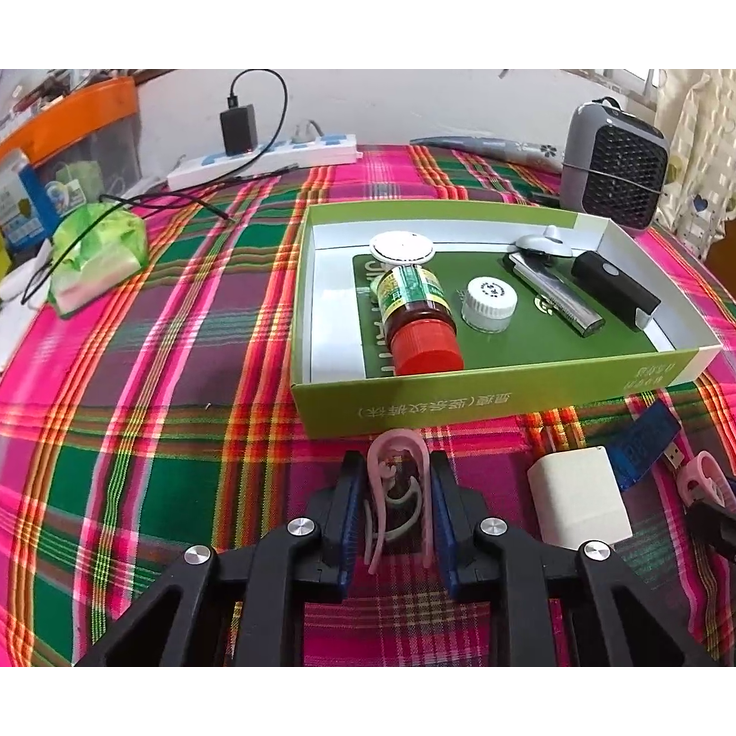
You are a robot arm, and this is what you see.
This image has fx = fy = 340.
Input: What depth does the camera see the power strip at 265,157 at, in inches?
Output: Maybe 13.7 in.
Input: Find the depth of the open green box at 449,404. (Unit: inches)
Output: Close to 4.8 in.
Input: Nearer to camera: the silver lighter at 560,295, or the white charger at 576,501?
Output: The white charger is nearer.
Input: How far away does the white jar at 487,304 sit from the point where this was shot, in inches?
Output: The white jar at 487,304 sits about 6.2 in away.
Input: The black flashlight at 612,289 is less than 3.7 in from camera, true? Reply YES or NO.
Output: NO.
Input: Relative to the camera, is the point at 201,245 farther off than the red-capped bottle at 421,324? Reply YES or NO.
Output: YES.
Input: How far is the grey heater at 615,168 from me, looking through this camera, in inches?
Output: Depth: 8.3 in.
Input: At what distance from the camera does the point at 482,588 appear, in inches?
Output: About 2.4 in from the camera.
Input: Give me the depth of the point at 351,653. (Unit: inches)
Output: Maybe 3.3 in.
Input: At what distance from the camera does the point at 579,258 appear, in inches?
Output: About 7.4 in from the camera.
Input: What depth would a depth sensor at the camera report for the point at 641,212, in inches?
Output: The depth is 9.1 in.
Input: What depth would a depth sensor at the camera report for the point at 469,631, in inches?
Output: Estimated at 3.4 in.
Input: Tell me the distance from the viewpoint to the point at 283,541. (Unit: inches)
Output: Roughly 2.9 in.
